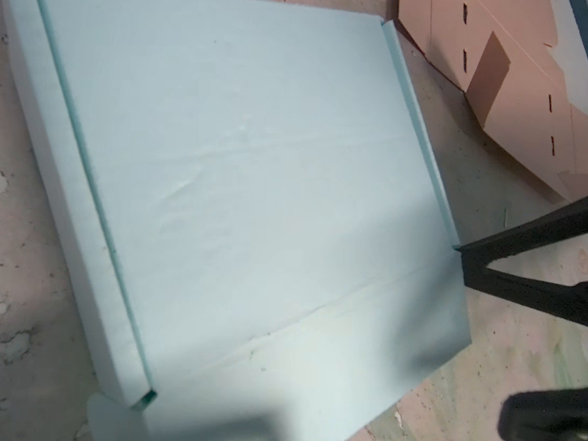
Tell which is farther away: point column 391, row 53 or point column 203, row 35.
Point column 391, row 53.
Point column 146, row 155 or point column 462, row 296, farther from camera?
Point column 462, row 296.
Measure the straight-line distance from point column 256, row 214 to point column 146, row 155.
37 mm.
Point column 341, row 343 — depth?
123 mm.
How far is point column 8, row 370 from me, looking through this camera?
88 mm.
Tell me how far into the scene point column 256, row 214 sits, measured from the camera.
111 mm.
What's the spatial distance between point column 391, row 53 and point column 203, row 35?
98 mm.
